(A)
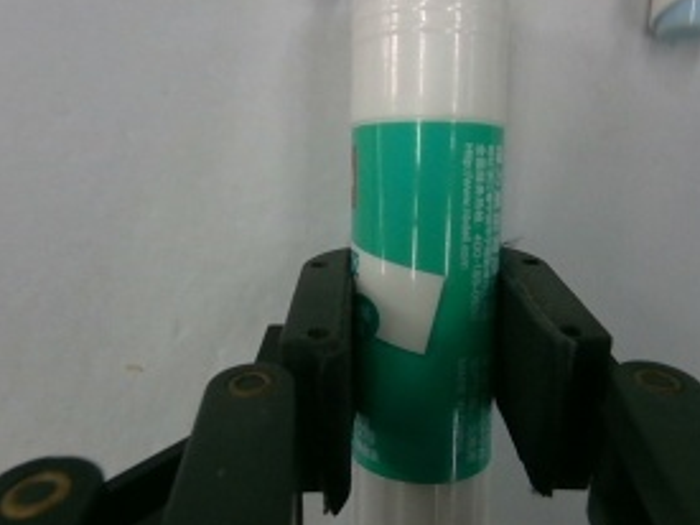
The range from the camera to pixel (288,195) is 11.3 centimeters.
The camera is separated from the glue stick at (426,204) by 7.6 centimeters.
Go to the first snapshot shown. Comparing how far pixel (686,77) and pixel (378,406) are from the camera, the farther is pixel (686,77).
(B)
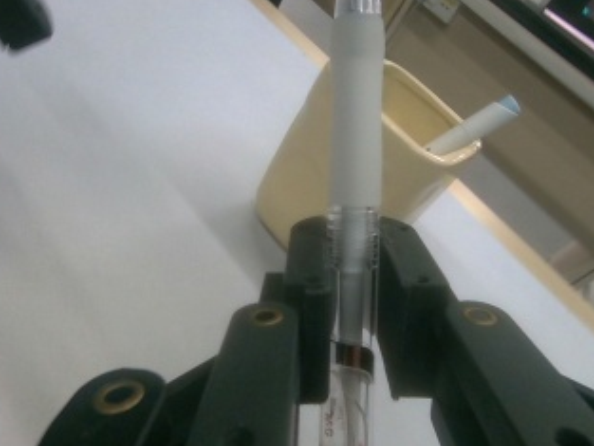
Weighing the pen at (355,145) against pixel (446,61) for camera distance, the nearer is the pen at (355,145).
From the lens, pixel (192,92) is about 33.2 centimeters away.
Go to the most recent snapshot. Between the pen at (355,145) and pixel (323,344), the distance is 4.2 centimeters.
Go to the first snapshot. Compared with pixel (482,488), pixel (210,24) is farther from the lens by 2.4 centimeters.
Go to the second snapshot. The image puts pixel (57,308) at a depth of 18.0 centimeters.
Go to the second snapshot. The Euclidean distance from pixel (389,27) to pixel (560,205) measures 94.8 centimeters.
